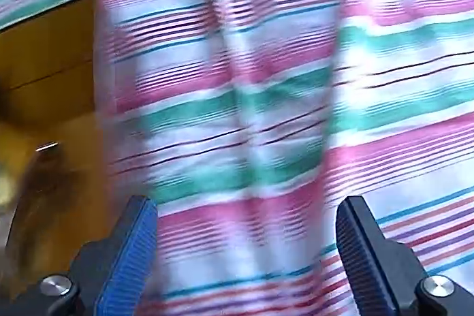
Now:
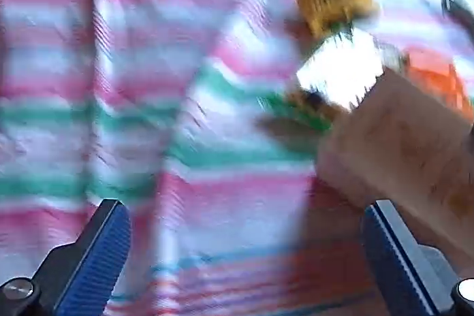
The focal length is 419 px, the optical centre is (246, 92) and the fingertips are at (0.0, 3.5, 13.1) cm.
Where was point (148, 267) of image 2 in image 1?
[322, 239]
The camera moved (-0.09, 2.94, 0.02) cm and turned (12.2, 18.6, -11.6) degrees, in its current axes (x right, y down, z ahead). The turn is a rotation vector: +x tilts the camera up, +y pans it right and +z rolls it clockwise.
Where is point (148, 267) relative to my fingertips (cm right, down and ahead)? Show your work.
Match in image 1: (322, 239)
Lens distortion: large, but it mostly cancels out here
Corrected for the turn = (322, 239) rotated by (-12.2, -18.6, 11.6) degrees = (141, 350)
Shift in y = 350 - 267 = 83 px
Pixels from centre = 350 - 92 = 258 px
Depth = (focal length * move down - pixels from centre * move ahead) / shift = (419 * 2.94 - 258 * 0.02) / 83 = (1231.86 - 5.16) / 83 = 1226.7 / 83 = 14.8 cm
Right of the camera: about -3.7 cm
Down from the camera: about 6.6 cm
Offset = (right, down, depth) - fingertips = (-3.7, 6.6, 14.8) - (0.0, 3.5, 13.1) = (-3.7, 3.1, 1.7) cm
Would the fingertips close on that exact spot? no
